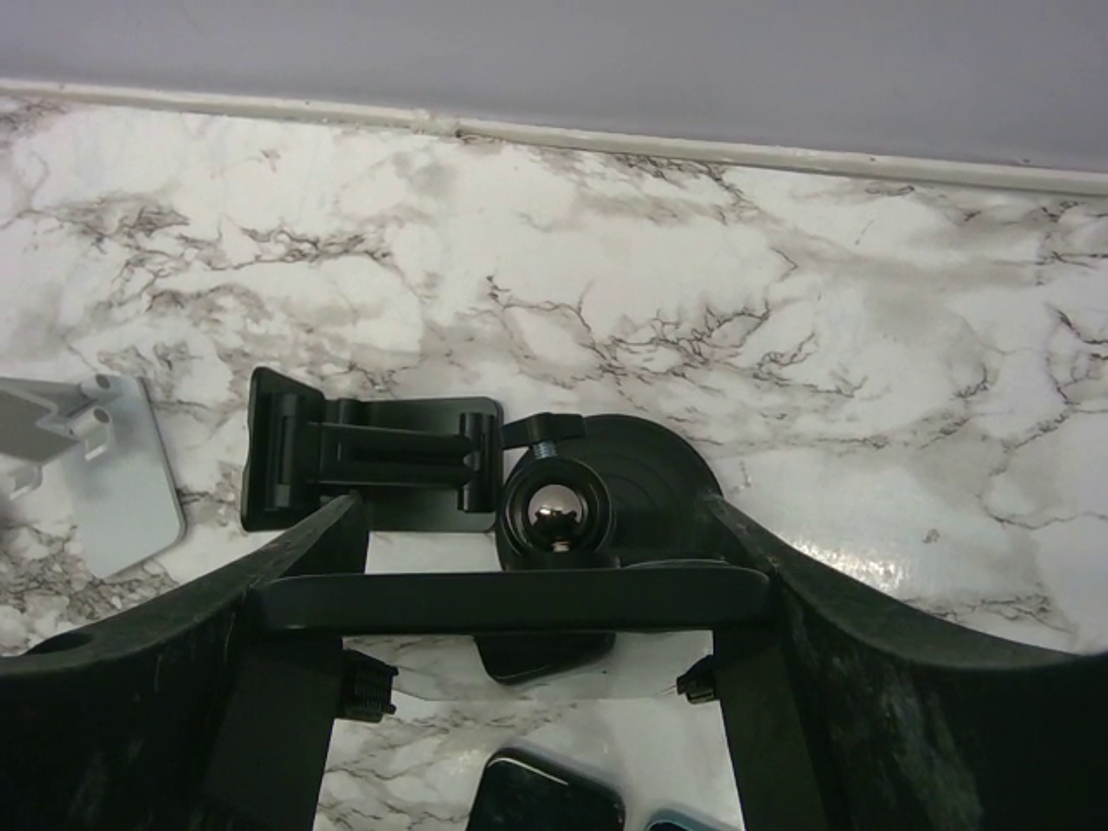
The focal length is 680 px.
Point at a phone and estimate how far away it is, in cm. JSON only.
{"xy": [525, 792], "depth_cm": 32.2}
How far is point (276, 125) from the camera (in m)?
0.419
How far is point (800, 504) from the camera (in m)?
0.322
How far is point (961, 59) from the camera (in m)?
0.273
